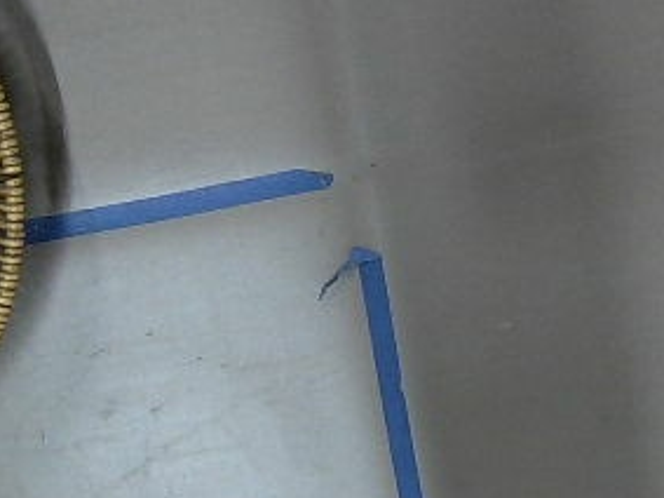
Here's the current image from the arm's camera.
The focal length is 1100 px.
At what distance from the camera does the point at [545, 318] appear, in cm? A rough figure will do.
45 cm
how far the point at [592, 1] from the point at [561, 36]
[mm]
17 mm
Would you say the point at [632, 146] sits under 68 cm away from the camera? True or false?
true
